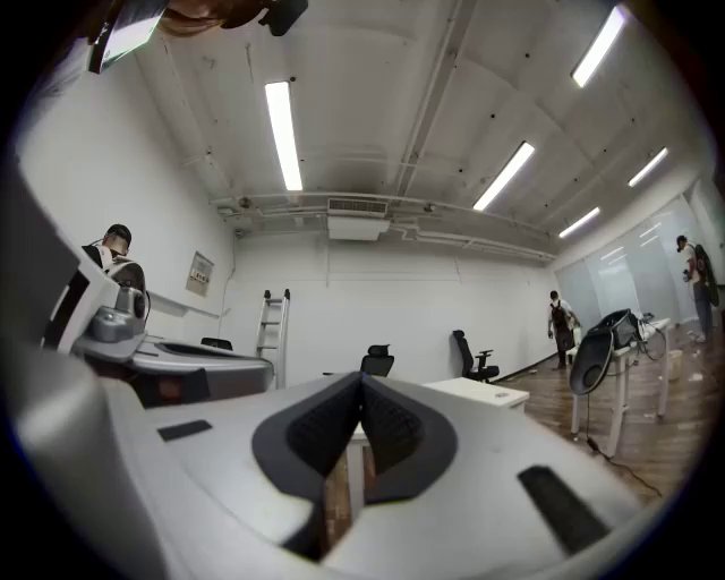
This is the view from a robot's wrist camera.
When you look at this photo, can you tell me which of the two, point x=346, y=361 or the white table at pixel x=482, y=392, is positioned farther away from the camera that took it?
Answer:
point x=346, y=361
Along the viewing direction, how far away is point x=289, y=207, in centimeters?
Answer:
about 251.2 cm
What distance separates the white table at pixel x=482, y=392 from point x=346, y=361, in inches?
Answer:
about 82.2 in
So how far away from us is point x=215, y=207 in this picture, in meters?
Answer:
about 2.156 m
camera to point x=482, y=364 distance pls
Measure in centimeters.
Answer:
about 218.7 cm
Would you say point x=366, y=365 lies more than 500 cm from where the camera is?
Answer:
no
